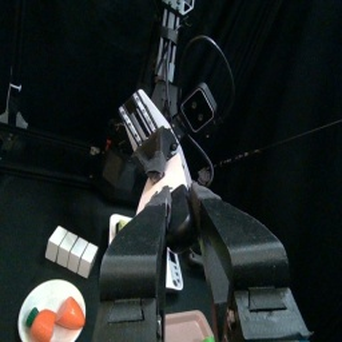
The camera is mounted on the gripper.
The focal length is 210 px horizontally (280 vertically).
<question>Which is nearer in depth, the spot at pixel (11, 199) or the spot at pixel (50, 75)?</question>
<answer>The spot at pixel (11, 199)</answer>
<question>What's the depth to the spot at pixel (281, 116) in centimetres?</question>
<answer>~56.7 cm</answer>
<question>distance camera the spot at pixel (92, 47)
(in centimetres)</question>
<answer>~49.7 cm</answer>
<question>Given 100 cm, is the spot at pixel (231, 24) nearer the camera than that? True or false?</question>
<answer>True</answer>
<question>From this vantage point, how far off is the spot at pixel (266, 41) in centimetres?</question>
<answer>~56.6 cm</answer>
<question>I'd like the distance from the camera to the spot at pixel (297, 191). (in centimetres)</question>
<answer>~55.1 cm</answer>
